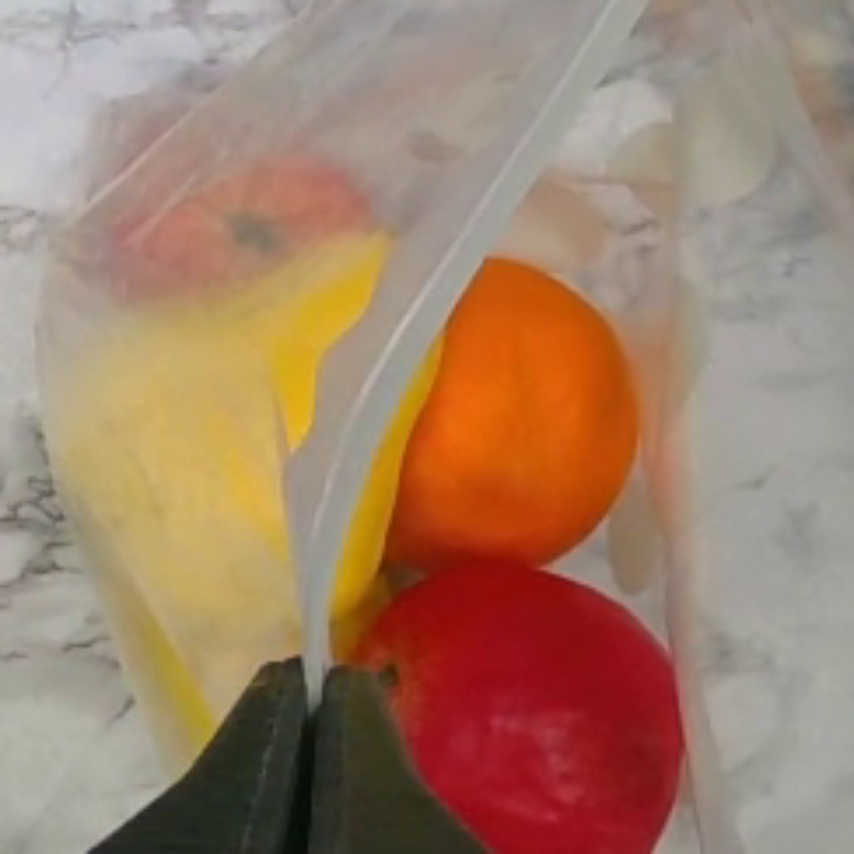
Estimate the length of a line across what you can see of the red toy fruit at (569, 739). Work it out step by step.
Physical span ~ 7.3 cm
Endpoints: (416, 586), (661, 831)
Span in pixels = sqrt((661 - 416)**2 + (831 - 586)**2) = 346 px
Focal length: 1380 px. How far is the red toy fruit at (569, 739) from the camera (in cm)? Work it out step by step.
Depth = focal length * physical span / span in pixels = 1380 * 7.3 / 346 = 29.1 cm
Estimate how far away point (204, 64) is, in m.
0.36
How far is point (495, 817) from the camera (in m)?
0.28
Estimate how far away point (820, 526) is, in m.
0.39
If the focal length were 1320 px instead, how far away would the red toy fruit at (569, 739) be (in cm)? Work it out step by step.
Depth = focal length * physical span / span in pixels = 1320 * 7.3 / 346 = 27.8 cm
